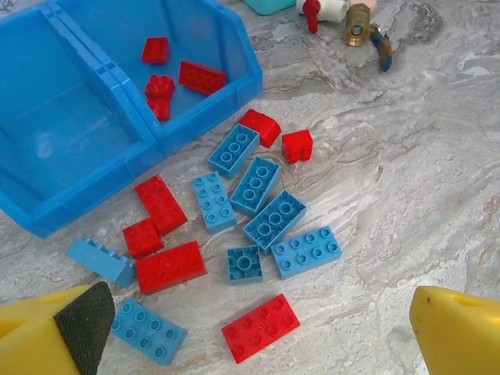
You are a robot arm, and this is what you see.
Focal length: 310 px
Question: how much distance between gripper fingers and the red lego at column 273, row 319
[millimeters]
Answer: I estimate 197 mm.

Question: How far apart are the fingertips and the red rectangular plastic brick at column 166, row 212? [millimeters]
Answer: The fingertips are 254 mm from the red rectangular plastic brick at column 166, row 212.

